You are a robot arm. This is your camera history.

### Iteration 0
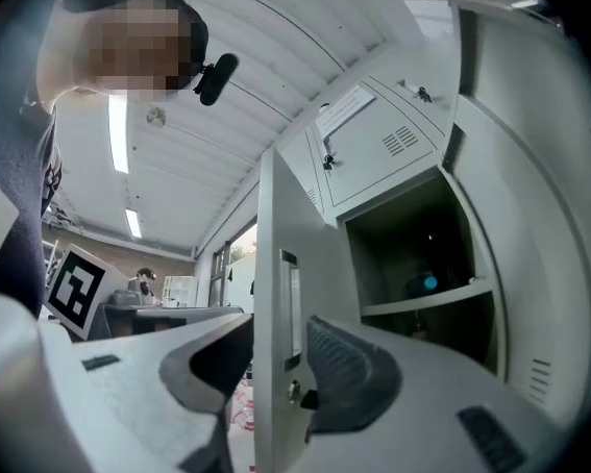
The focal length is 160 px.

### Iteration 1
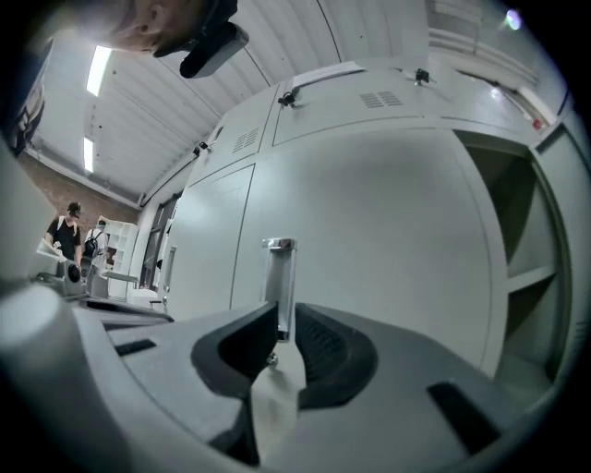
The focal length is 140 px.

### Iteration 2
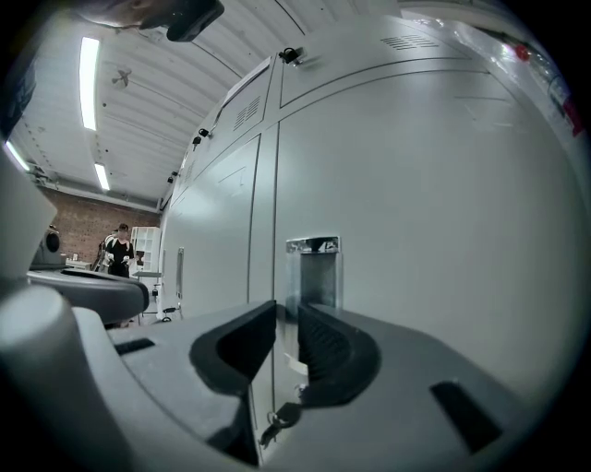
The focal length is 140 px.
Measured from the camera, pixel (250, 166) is 0.16 m away.
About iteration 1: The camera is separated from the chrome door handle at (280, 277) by 0.14 m.
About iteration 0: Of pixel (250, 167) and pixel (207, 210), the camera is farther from pixel (207, 210).
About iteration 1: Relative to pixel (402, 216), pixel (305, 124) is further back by 0.10 m.
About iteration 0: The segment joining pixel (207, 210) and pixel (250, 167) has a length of 1.34 m.
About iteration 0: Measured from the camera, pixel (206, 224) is 3.05 m away.
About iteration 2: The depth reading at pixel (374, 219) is 0.07 m.
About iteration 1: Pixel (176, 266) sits 0.25 m from the camera.
